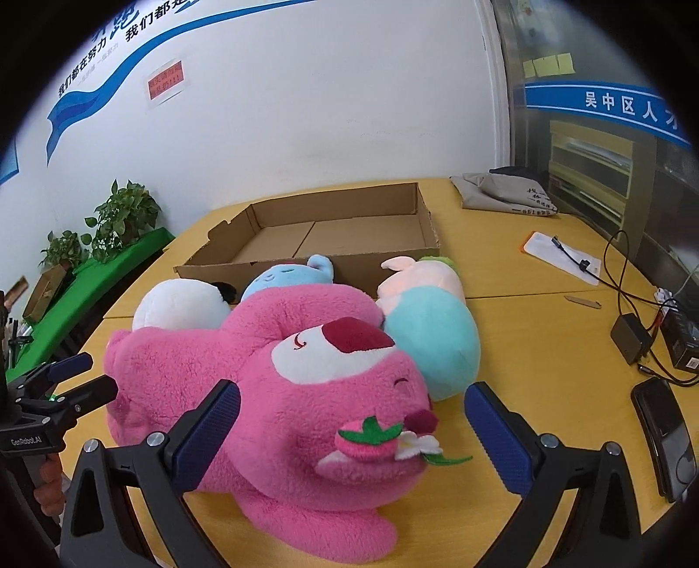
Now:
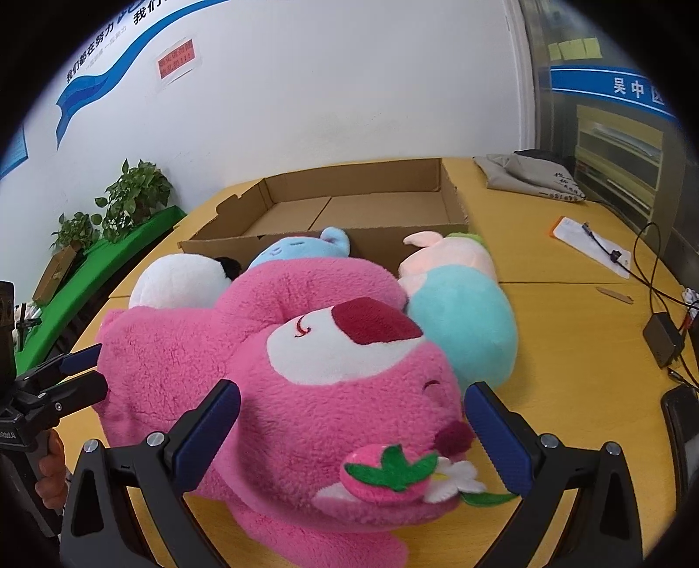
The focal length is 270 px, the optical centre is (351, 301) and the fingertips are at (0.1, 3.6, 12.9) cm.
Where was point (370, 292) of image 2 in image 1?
[352, 312]
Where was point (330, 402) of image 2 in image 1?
[325, 395]
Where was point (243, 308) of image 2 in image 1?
[249, 328]
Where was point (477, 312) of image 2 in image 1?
[444, 327]
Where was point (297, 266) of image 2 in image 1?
[291, 293]
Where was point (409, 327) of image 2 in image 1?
[383, 338]
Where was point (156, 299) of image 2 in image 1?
[161, 320]
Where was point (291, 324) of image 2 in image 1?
[290, 340]
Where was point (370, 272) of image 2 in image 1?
[352, 296]
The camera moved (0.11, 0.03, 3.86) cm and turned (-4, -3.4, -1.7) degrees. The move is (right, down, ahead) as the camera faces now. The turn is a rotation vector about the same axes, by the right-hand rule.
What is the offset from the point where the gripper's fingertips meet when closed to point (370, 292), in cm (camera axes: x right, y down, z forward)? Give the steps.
In image 1: (352, 312)
Lens distortion: small
With the camera's turn undone = (352, 312) rotated by (4, 3.4, 1.7) degrees = (368, 293)
Disparity in x = 368 - 370 = -2 px, too small to triangulate
Depth ~ 18.5 cm
Right of the camera = (x - centre x) * depth / focal length = (370 - 351) * 18.5 / 270 = 1.3 cm
Down from the camera = (y - centre y) * depth / focal length = (292 - 301) * 18.5 / 270 = -0.6 cm
Offset = (right, down, depth) - fingertips = (1.3, -0.6, 18.5) - (0.1, 3.6, 12.9) = (1.2, -4.2, 5.6) cm
Between the fingers? no
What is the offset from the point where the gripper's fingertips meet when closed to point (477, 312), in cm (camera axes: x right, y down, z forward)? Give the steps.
In image 1: (444, 327)
Lens distortion: too large to triangulate
Depth ~ 17.2 cm
Right of the camera ~ 8.7 cm
Down from the camera ~ 0.8 cm
Offset = (right, down, depth) - fingertips = (8.7, 0.8, 17.2) - (0.1, 3.6, 12.9) = (8.6, -2.8, 4.3) cm
Between the fingers? no
